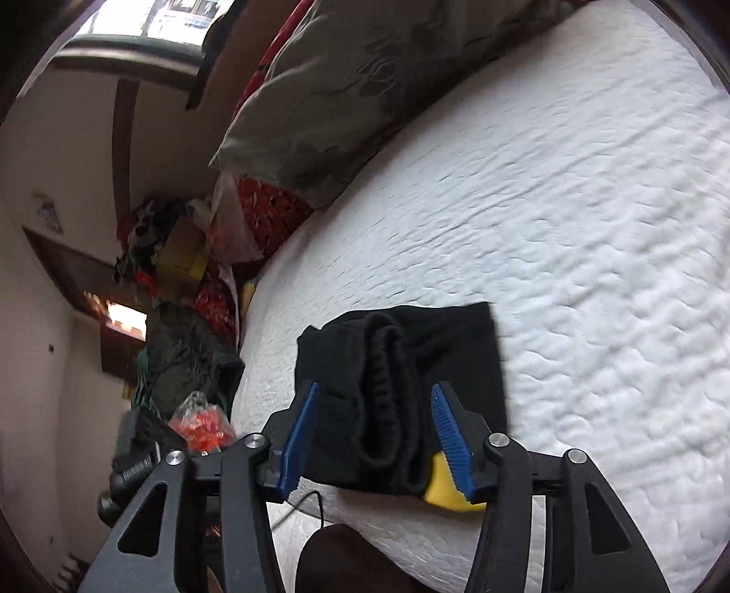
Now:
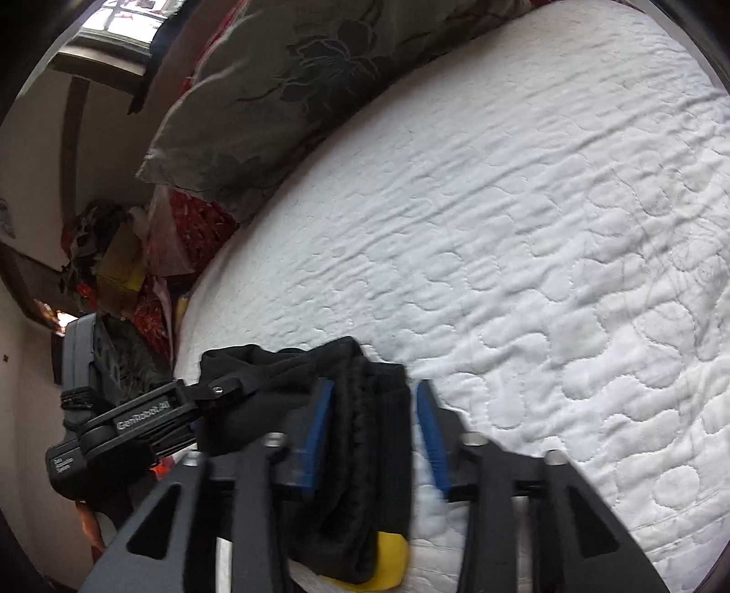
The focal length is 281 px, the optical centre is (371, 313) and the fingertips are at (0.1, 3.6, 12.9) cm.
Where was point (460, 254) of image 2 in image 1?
[550, 221]
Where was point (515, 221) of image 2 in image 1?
[587, 197]
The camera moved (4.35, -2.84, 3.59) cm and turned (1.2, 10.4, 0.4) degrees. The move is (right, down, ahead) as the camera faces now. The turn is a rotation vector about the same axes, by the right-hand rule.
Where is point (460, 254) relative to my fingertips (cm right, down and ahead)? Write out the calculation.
Same point in image 1: (550, 221)
Lens distortion: too large to triangulate
Depth by eye ≈ 13.7 cm
Right of the camera ≈ 4.6 cm
Down from the camera ≈ -3.0 cm
From the fingertips = (right, down, depth) − fingertips = (4.6, -3.0, 13.7) − (0.1, 3.6, 12.9) = (4.5, -6.6, 0.8) cm
Would closing now pinch that exact spot? no
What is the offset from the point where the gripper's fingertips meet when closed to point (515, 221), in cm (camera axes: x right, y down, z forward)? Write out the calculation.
Same point in image 1: (587, 197)
Lens distortion: too large to triangulate
Depth by eye ≈ 12.0 cm
Right of the camera ≈ 7.1 cm
Down from the camera ≈ -4.6 cm
From the fingertips = (right, down, depth) − fingertips = (7.1, -4.6, 12.0) − (0.1, 3.6, 12.9) = (7.0, -8.2, -0.9) cm
Would closing now pinch that exact spot? no
